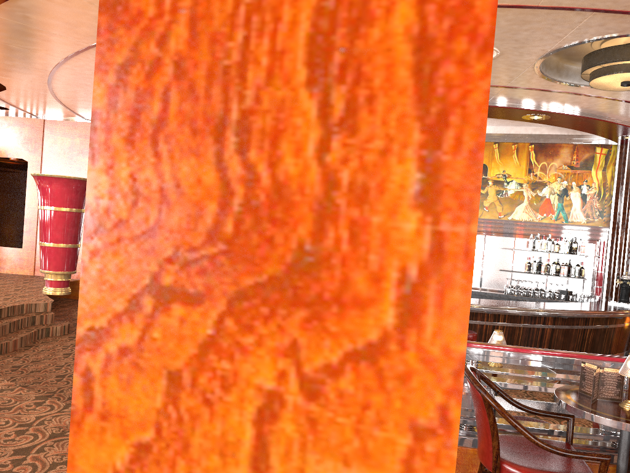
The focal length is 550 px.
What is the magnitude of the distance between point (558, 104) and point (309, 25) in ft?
23.7

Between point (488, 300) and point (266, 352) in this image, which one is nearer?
point (266, 352)

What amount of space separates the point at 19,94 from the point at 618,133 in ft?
30.5

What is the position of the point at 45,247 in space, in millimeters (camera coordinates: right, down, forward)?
(-1687, 24, 3418)

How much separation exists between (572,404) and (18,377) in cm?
544

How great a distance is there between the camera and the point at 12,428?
3480 mm

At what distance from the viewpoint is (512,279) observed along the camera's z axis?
931cm

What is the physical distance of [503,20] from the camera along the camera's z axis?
436cm

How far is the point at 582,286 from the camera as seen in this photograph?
9.11m

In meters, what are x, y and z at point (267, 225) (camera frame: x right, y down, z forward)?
(-0.04, -0.02, 0.45)

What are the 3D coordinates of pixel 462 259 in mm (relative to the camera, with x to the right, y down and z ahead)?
(114, 12, 422)

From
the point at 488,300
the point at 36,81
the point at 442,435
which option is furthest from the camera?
the point at 36,81

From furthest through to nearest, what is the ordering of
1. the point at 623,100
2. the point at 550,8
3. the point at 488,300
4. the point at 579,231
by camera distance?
the point at 579,231
the point at 488,300
the point at 623,100
the point at 550,8

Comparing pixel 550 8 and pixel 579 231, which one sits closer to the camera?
pixel 550 8

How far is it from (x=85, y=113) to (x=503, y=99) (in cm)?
751

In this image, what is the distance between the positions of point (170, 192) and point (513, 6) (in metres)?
4.31

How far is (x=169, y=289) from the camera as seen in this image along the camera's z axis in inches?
18.7

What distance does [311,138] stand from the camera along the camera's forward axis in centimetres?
45

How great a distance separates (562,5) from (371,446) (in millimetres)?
4419

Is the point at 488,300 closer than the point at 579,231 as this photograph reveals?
Yes

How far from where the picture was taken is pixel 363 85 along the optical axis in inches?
17.2

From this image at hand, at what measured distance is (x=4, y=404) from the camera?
12.7ft

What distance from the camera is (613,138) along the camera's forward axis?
8284 mm
